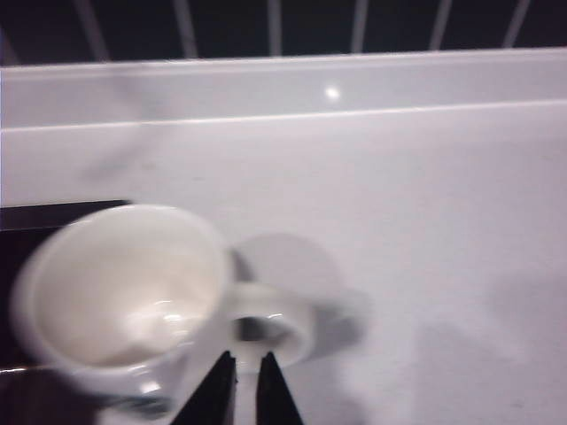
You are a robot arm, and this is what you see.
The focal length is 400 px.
range offset pixel (176, 68) behind pixel (551, 300) (cm):
9.0
farther from lens, pixel (368, 119) or pixel (427, 226):
pixel (368, 119)
pixel (499, 150) distance from viewpoint (cm):
38.3
pixel (314, 64)/pixel (124, 199) farther from lens:
pixel (314, 64)
